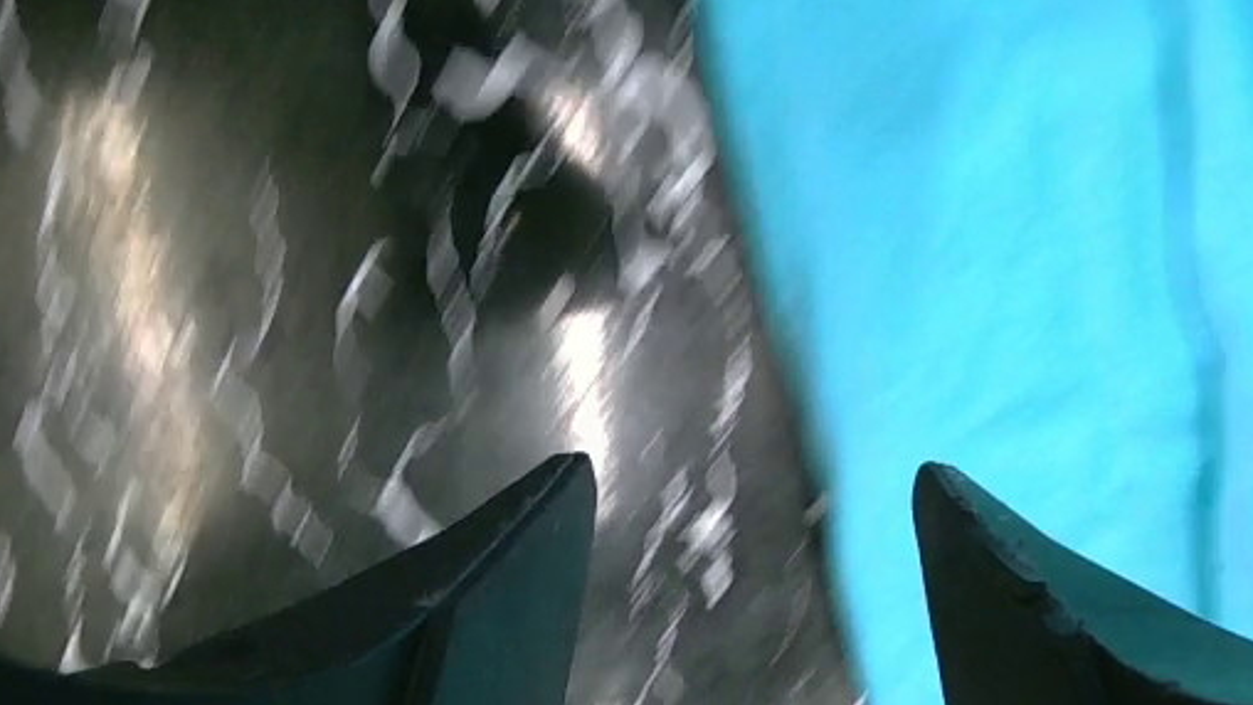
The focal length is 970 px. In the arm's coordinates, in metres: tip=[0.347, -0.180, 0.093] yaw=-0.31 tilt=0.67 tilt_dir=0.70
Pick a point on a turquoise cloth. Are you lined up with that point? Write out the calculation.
Turquoise cloth: pixel (1061, 30)
Spot straight below the gripper: (622, 349)
Error right in the picture ≈ 0.104 m
Error up in the picture ≈ 0.070 m
Picture right, in the arm's axes = (cos(yaw), sin(yaw)) = (cos(-0.31), sin(-0.31)) = (0.952, -0.305)
Picture up, in the arm's axes = (-sin(yaw), cos(yaw)) = (0.305, 0.952)
Move = error right · picture right + error up · picture up = 0.104 · (0.952, -0.305) + 0.070 · (0.305, 0.952) = (0.120, 0.035) m
Goal = tip + move = (0.347, -0.180) + (0.120, 0.035) = (0.467, -0.145) m
Distance to move = √(0.120² + 0.035²) = 0.125 m
Lined up (within 0.02 m)? 0.125 ≥ 0.02, so no
